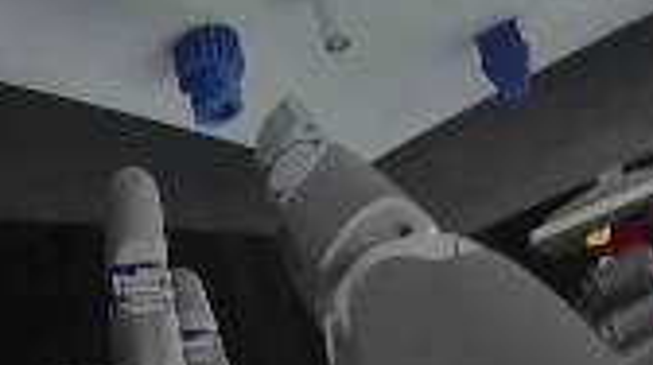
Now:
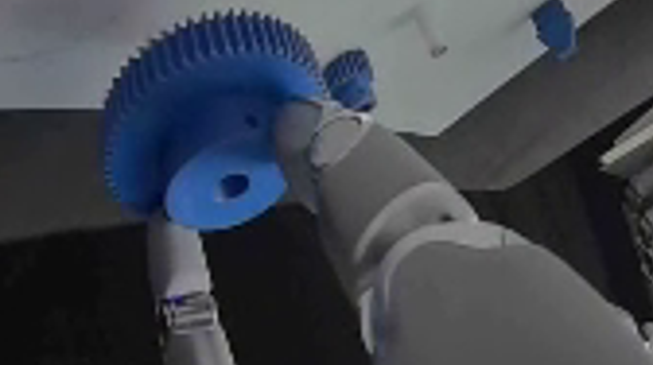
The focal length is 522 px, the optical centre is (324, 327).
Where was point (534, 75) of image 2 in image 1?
[471, 122]
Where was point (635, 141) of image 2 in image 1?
[559, 225]
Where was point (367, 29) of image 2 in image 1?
out of view
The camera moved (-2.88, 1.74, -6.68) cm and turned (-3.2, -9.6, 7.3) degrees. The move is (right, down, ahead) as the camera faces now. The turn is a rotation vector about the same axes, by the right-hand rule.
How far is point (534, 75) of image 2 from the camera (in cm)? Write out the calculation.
In image 1: (471, 122)
Lens distortion: too large to triangulate
Depth: about 35.5 cm
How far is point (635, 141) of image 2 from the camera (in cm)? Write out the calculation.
In image 1: (559, 225)
Lens distortion: too large to triangulate
Depth: about 156.0 cm
